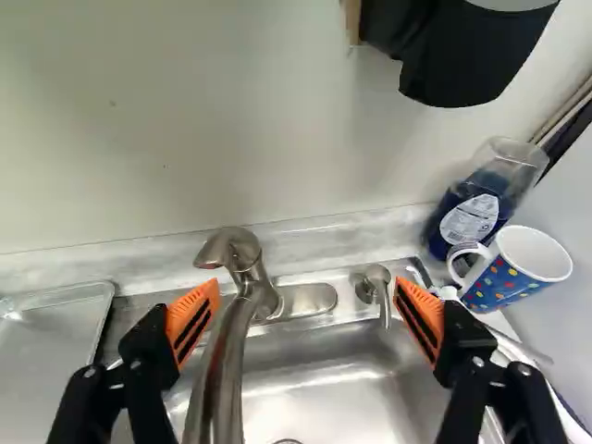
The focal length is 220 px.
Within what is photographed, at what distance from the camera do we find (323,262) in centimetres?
44.2

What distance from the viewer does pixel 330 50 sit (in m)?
0.21

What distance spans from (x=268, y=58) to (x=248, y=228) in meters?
0.24

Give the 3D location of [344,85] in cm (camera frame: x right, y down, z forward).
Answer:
(4.2, -15.6, 23.6)

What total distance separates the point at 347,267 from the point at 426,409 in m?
0.28

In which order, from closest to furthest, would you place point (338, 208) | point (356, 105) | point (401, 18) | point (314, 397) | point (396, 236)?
1. point (401, 18)
2. point (356, 105)
3. point (338, 208)
4. point (396, 236)
5. point (314, 397)

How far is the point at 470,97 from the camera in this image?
0.16m

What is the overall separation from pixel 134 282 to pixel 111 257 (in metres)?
0.07

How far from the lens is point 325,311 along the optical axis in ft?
1.24

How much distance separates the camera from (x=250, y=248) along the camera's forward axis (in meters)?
0.25

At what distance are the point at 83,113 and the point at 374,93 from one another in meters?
0.31

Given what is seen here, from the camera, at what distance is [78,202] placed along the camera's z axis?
0.965 feet

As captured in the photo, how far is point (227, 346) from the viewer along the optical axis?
0.17m

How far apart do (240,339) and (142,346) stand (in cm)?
8.7

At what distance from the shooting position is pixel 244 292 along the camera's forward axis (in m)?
0.26

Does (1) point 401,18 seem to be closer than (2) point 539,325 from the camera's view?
Yes

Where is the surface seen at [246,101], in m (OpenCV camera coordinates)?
(-0.062, -0.138, 0.234)

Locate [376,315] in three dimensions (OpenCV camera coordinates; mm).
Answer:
(123, 146, 379)

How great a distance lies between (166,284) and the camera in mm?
412

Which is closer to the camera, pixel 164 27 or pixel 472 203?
pixel 164 27

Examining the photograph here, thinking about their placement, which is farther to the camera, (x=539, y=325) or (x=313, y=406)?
(x=313, y=406)

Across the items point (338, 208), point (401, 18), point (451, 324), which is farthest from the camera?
point (338, 208)

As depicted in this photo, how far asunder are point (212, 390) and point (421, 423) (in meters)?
0.44
